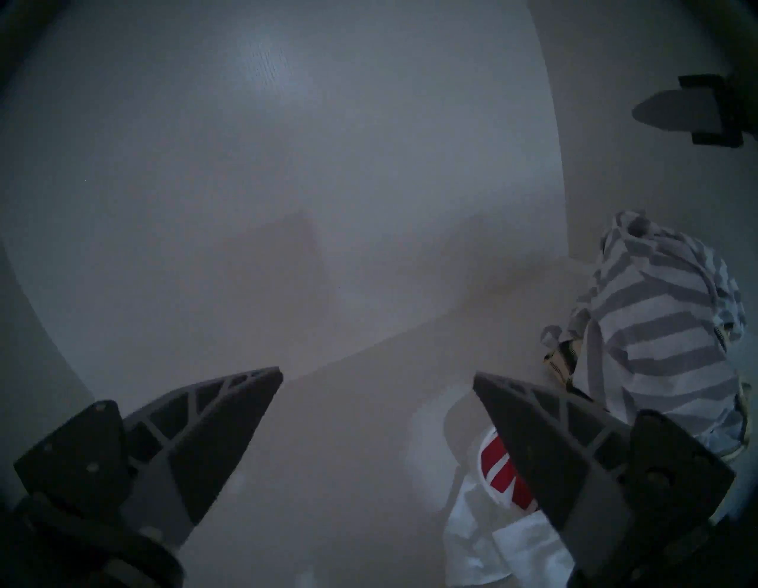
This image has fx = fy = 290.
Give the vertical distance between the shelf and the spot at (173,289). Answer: approximately 23.3 centimetres
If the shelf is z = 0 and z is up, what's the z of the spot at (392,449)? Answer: approximately 0.0 centimetres
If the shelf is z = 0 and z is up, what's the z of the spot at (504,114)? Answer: approximately 31.0 centimetres
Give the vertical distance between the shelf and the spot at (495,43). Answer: approximately 42.7 centimetres
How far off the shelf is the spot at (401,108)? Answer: approximately 35.8 centimetres
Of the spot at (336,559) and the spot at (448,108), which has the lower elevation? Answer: the spot at (336,559)
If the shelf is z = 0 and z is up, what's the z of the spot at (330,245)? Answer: approximately 20.5 centimetres
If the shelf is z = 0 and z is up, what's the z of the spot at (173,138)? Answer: approximately 42.2 centimetres
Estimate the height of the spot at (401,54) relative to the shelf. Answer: approximately 43.1 centimetres
